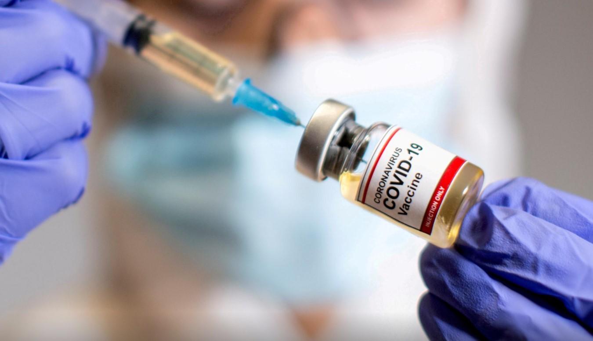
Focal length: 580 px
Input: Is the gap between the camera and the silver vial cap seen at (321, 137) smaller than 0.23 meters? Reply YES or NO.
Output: YES
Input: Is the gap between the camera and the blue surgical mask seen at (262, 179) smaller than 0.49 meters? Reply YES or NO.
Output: YES
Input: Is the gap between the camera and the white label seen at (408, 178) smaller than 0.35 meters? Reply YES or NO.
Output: YES
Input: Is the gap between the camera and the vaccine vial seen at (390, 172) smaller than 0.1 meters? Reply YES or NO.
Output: NO
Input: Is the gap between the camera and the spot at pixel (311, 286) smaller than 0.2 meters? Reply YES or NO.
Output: NO
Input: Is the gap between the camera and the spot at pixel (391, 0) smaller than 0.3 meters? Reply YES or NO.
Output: YES
